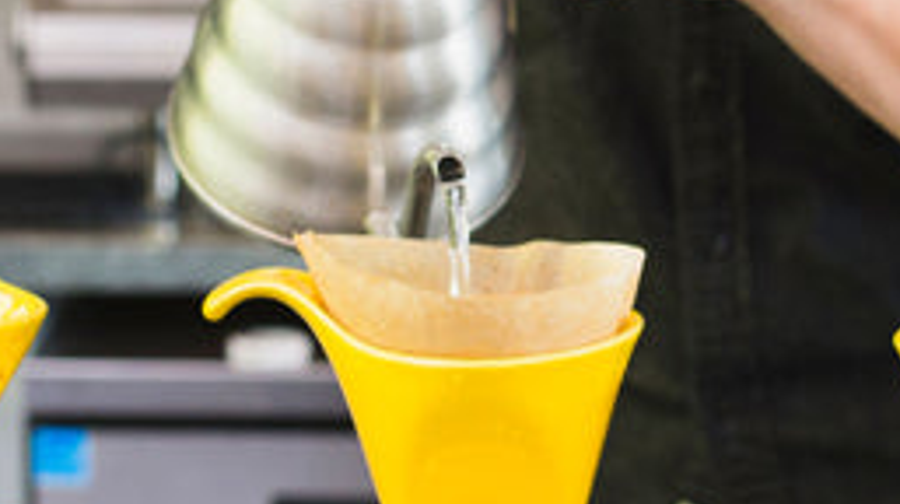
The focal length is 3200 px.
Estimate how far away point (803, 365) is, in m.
1.801
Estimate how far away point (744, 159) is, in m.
1.770
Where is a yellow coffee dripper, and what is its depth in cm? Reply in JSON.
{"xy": [467, 446], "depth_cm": 113.1}
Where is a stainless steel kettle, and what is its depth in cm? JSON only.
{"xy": [348, 43], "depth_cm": 134.1}
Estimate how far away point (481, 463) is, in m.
1.136
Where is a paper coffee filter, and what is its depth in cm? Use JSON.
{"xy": [492, 299], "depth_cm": 112.4}
